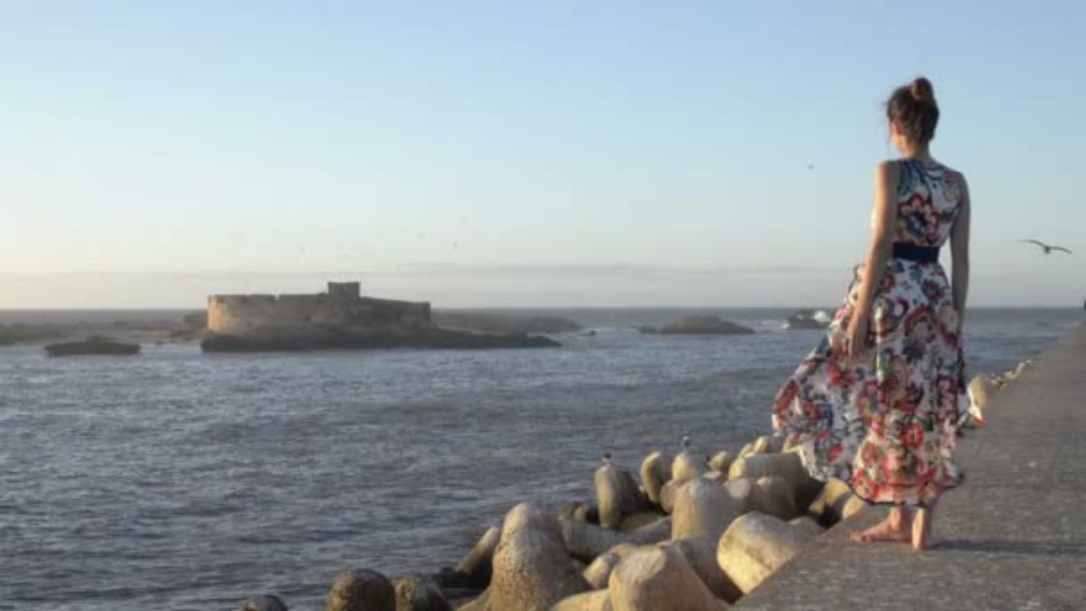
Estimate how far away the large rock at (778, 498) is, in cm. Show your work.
Edge pixels: (751, 501), (797, 501)
True size: about 27.3 cm
Apparent size = 797 - 751 = 46 px
Focal length: about 1360 px
Distance = focal length * true size / apparent size = 1360 * 27.3 / 46 = 807.1 cm
